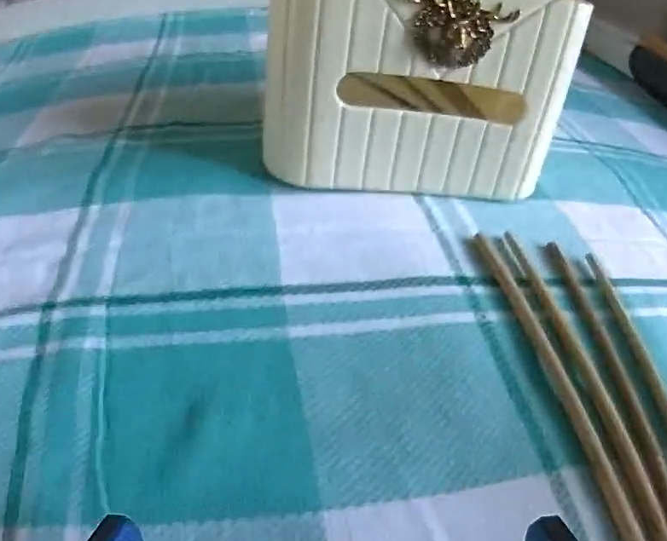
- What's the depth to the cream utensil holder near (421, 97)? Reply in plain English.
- The cream utensil holder near (421, 97) sits about 252 mm away.
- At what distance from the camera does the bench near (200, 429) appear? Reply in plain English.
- Roughly 162 mm from the viewpoint.
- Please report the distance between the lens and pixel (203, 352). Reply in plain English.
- Its depth is about 187 mm.
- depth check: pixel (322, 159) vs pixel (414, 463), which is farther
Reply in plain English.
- The more distant is pixel (322, 159).
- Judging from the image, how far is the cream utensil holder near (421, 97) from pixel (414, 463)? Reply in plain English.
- 177 mm or so.
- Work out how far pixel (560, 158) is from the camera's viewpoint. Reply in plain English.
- Close to 363 mm.
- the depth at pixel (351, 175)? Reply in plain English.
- It's roughly 278 mm from the lens.
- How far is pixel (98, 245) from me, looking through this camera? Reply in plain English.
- Depth: 232 mm.
